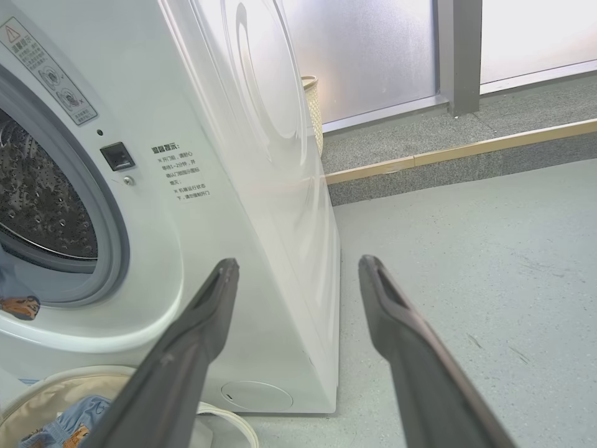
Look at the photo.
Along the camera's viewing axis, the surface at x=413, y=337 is 7.8 centimetres out.
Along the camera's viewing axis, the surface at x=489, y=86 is 105.5 centimetres out.
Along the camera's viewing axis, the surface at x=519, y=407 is 44.1 centimetres out.
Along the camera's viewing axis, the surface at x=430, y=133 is 99.1 centimetres out.
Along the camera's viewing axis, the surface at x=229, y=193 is 24.7 centimetres out.
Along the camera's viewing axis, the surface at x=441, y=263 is 70.8 centimetres out.
